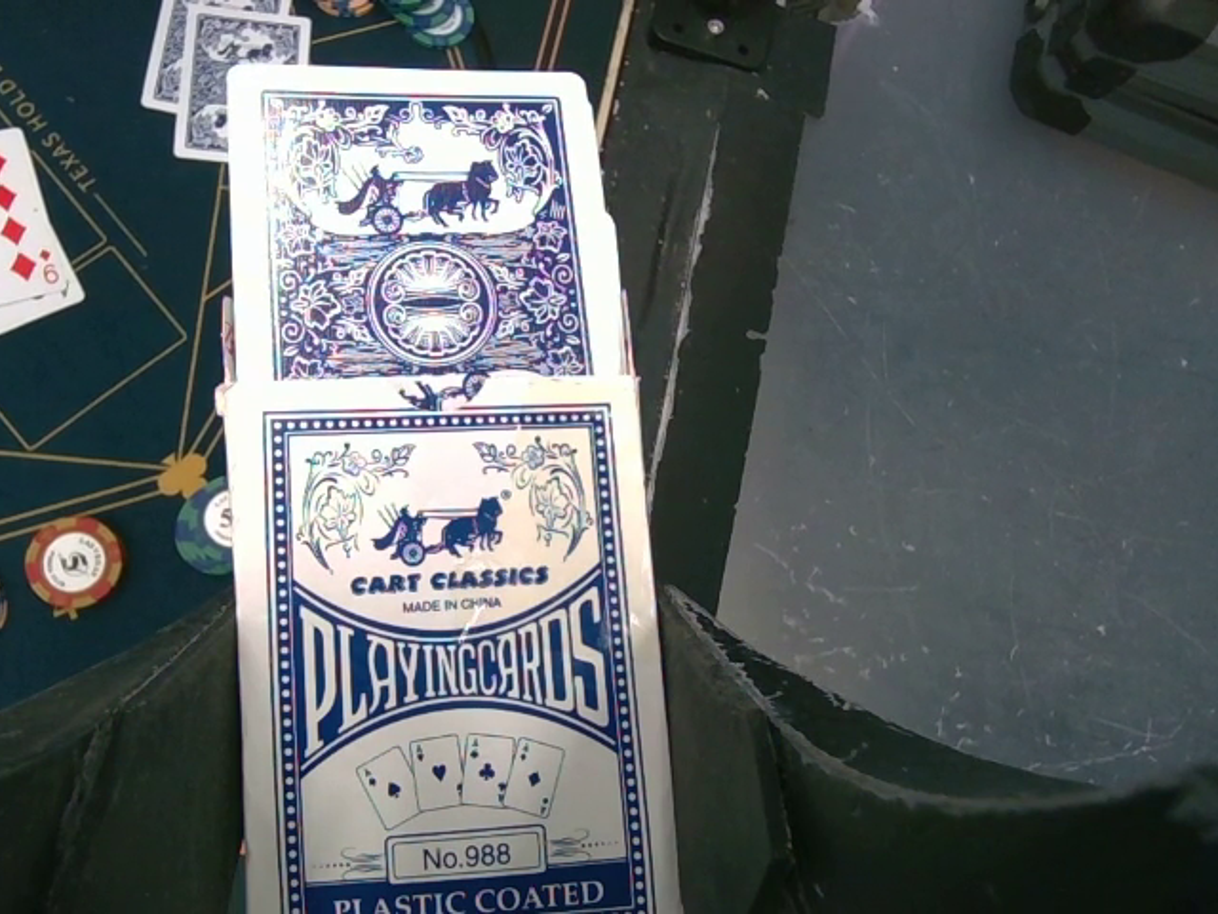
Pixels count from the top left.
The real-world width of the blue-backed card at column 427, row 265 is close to 6.3 cm.
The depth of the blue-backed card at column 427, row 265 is 13.6 cm.
